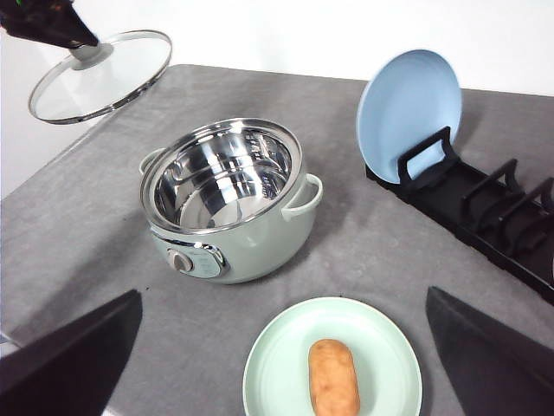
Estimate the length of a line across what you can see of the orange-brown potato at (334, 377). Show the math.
Actual size ≈ 4.9 cm
Edges: (310, 379), (356, 376)
Size in pixels = √((356 − 310)² + (379 − 376)²) = 46 px
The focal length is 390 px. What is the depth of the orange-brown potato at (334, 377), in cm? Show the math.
Depth = focal length × actual size / size in pixels = 390 × 4.9 / 46 = 41.5 cm
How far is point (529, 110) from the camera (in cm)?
71.1
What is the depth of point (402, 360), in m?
0.451
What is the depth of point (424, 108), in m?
0.624
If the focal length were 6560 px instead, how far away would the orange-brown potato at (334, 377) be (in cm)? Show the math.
Depth = focal length × actual size / size in pixels = 6560 × 4.9 / 46 = 698.8 cm
